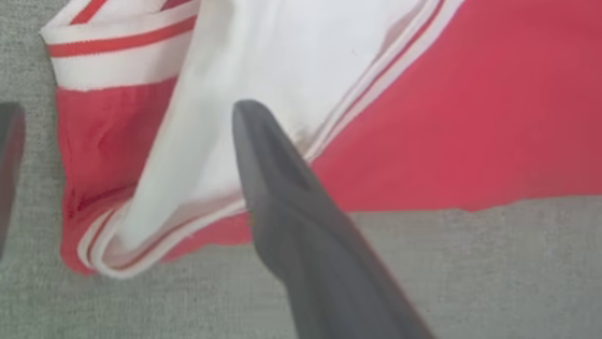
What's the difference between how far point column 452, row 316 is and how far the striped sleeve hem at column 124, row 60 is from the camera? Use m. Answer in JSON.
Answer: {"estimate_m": 0.094}
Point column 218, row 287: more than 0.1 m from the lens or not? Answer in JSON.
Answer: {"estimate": true}
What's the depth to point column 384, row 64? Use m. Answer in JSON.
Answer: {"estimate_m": 0.162}
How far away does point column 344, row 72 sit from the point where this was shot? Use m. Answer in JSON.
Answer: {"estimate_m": 0.153}
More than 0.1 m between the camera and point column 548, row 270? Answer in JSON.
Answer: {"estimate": true}
